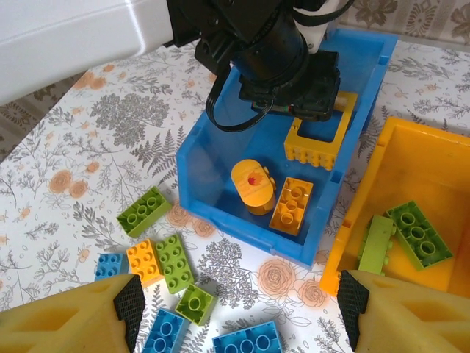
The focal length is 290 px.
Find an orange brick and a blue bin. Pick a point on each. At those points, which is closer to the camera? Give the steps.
Orange brick: pixel (292, 206), depth ~ 32.6 cm
Blue bin: pixel (235, 224), depth ~ 29.4 cm
Comparison: 29.4 < 32.6
Answer: blue bin
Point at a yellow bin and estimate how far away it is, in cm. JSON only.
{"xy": [356, 212], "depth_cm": 25.1}
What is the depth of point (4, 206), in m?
0.45
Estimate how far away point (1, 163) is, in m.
0.49
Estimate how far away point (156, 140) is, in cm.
44.1
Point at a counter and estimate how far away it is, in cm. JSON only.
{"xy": [111, 126], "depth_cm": 47.6}
